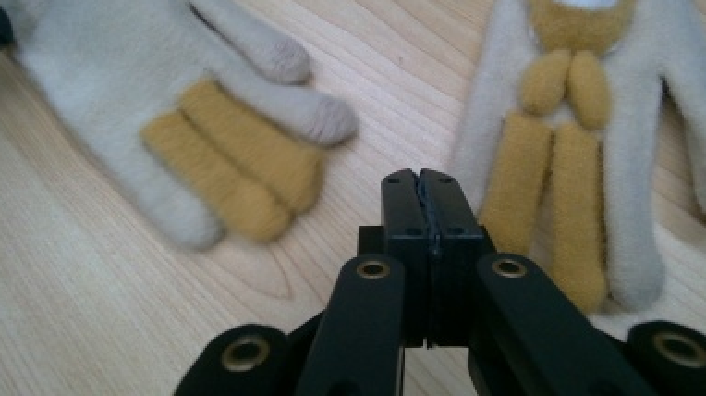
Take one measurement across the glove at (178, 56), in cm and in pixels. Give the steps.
Real size ≈ 8.2 cm
Opposite edges: (80, 141), (235, 7)
Apparent size = √((235 − 80)² + (141 − 7)²) = 205 px
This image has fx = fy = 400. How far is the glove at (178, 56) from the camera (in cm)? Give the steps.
Distance = focal length × real size ÷ apparent size = 400 × 8.2 ÷ 205 = 16.0 cm
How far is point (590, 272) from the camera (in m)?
0.130
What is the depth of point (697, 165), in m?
0.144
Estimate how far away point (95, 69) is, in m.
0.157
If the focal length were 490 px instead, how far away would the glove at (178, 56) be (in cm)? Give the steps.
Distance = focal length × real size ÷ apparent size = 490 × 8.2 ÷ 205 = 19.6 cm
